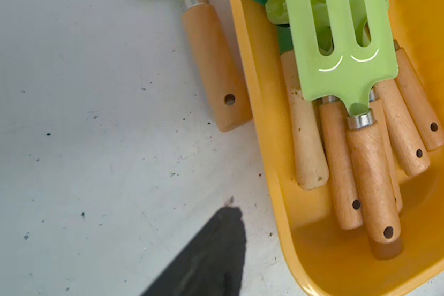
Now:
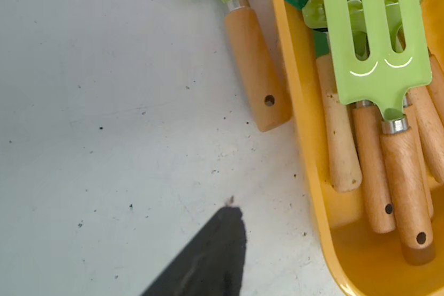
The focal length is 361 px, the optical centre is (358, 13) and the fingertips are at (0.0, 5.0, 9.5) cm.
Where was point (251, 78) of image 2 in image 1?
[210, 77]
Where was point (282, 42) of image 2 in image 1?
[239, 39]
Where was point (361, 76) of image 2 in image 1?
[326, 72]
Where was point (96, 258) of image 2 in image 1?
[45, 271]
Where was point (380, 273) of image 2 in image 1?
[347, 270]
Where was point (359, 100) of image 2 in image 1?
[324, 96]
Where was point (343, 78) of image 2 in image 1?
[307, 74]
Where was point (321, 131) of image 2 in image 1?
[286, 129]
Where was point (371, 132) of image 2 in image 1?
[337, 128]
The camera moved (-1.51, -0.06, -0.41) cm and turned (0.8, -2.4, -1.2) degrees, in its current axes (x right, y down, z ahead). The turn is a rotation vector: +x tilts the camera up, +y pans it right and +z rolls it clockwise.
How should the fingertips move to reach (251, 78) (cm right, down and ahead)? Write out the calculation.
Match in image 1: (210, 77)
Lens distortion: small
Without the rotation = (210, 77) rotated by (-0.8, 2.4, 1.2) degrees = (226, 78)
Shift in x = 226 − 251 = -25 px
Pixels from centre = 226 − 358 = -132 px
Depth = (focal length × move right − pixels from centre × move ahead) / shift = (361 × (-1.51) − (-132) × (-0.41)) / (-25) = (-545.11 − 54.12) / (-25) = -599.23 / (-25) = 24.0 cm
Right of the camera ≈ -7.1 cm
Down from the camera ≈ 4.1 cm
Offset = (right, down, depth) − fingertips = (-7.1, 4.1, 24.0) − (0.0, 5.0, 9.5) = (-7.1, -0.9, 14.5) cm
Between the fingers? no
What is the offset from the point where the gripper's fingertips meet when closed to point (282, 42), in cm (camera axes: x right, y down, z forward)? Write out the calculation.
Match in image 1: (239, 39)
Lens distortion: small
Without the rotation = (239, 39) rotated by (-0.8, 2.4, 1.2) degrees = (255, 41)
Shift in x = 255 − 282 = -27 px
Pixels from centre = 255 − 358 = -103 px
Depth = (focal length × move right − pixels from centre × move ahead) / shift = (361 × (-1.51) − (-103) × (-0.41)) / (-27) = (-545.11 − 42.23) / (-27) = -587.34 / (-27) = 21.8 cm
Right of the camera = (x − centre x) × depth / focal length = (282 − 358) × 21.8 / 361 = -4.6 cm
Down from the camera = (y − centre y) × depth / focal length = (42 − 13) × 21.8 / 361 = 1.8 cm
Offset = (right, down, depth) − fingertips = (-4.6, 1.8, 21.8) − (0.0, 5.0, 9.5) = (-4.6, -3.2, 12.3) cm
Between the fingers? no
